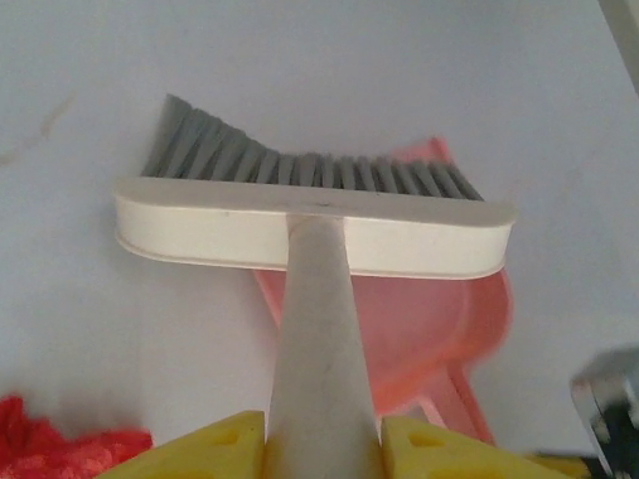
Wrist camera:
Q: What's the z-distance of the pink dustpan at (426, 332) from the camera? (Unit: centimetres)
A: 29.1 cm
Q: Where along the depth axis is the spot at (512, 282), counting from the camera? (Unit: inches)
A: 12.9 in
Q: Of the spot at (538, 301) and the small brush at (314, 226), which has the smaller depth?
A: the small brush at (314, 226)
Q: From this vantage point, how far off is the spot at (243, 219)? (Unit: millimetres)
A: 174 mm
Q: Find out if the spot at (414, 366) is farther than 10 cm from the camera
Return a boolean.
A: true
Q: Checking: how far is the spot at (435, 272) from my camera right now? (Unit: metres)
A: 0.184 m
